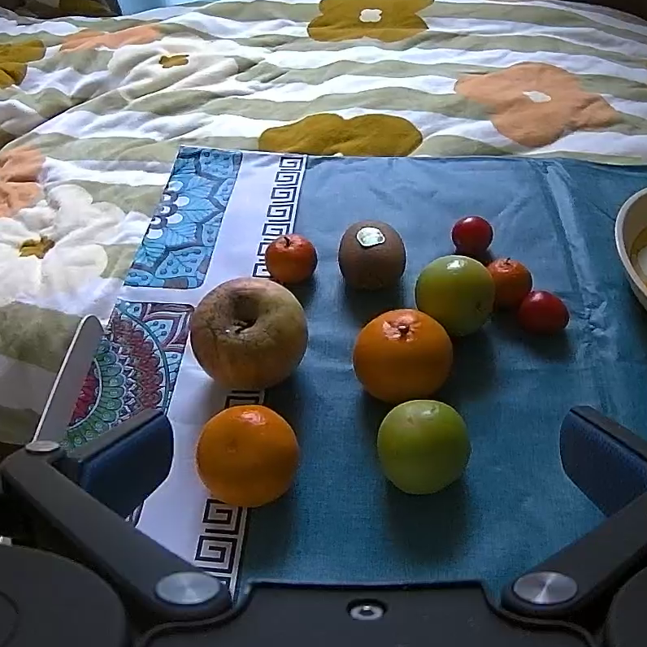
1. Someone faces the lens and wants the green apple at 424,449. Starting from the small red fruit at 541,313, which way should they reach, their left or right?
Right
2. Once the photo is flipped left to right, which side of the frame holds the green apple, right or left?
Left
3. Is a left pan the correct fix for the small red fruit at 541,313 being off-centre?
No
